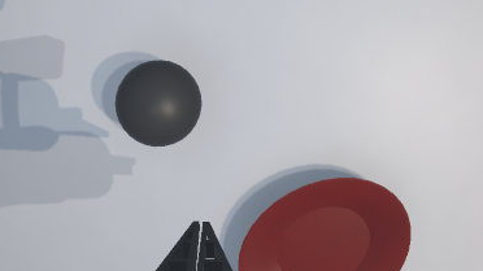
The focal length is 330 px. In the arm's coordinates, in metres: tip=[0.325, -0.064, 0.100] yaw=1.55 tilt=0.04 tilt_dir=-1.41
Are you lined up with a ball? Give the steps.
Ball: pixel (159, 103)
Going straight down, the gripper lands at: (214, 154)
Offset right in the picture ≈ -0.027 m
Offset up in the picture ≈ 0.048 m
Picture right, in the arm's axes = (cos(yaw), sin(yaw)) = (cos(1.55), sin(1.55)) = (0.021, 1.000)
Picture up, in the arm's axes = (-sin(yaw), cos(yaw)) = (-1.000, 0.021)
Move = offset right × picture right + offset up × picture up = -0.027 × (0.021, 1.000) + 0.048 × (-1.000, 0.021) = (-0.049, -0.026) m
New position = tip + move = (0.325, -0.064) + (-0.049, -0.026) = (0.276, -0.090) m
Distance to move = √((-0.049)² + (-0.026)²) = 0.055 m
Lined up (within 0.02 m)? 0.055 ≥ 0.02, so no
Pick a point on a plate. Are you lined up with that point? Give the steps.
Plate: pixel (325, 249)
Going straight down, the gripper lands at: (214, 154)
Offset right in the picture ≈ 0.095 m
Offset up in the picture ≈ -0.085 m
Picture right, in the arm's axes = (cos(yaw), sin(yaw)) = (cos(1.55), sin(1.55)) = (0.021, 1.000)
Picture up, in the arm's axes = (-sin(yaw), cos(yaw)) = (-1.000, 0.021)
Move = offset right × picture right + offset up × picture up = 0.095 × (0.021, 1.000) + (-0.085) × (-1.000, 0.021) = (0.087, 0.093) m
New position = tip + move = (0.325, -0.064) + (0.087, 0.093) = (0.412, 0.029) m
Distance to move = √(0.087² + 0.093²) = 0.127 m
Lined up (within 0.02 m)? 0.127 ≥ 0.02, so no
